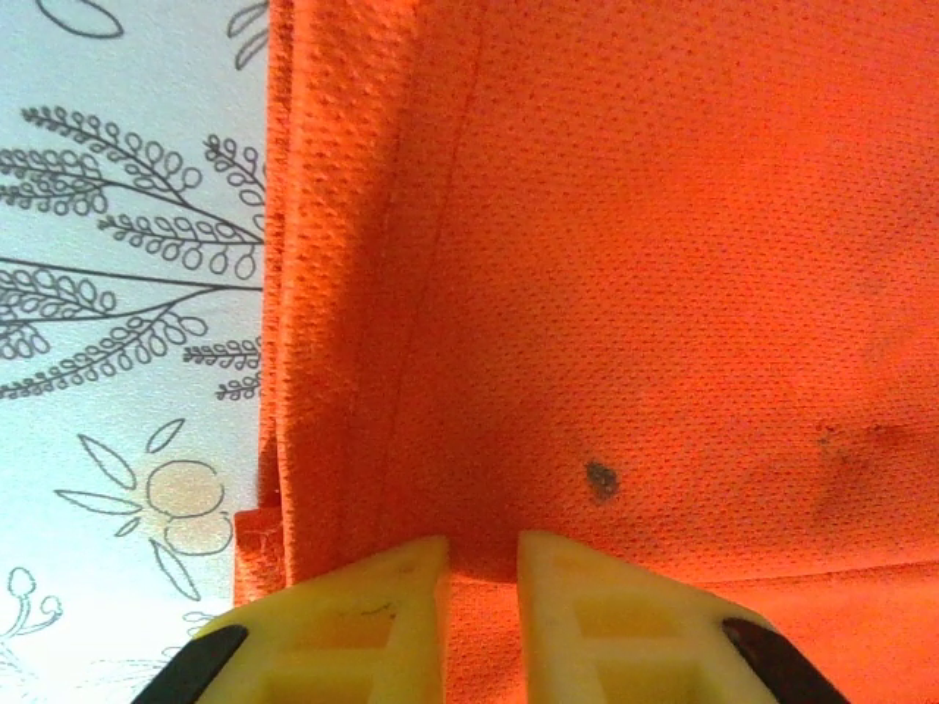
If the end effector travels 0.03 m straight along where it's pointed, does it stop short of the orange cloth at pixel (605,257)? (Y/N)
N
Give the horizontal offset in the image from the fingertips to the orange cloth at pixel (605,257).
Right by 1.8 cm
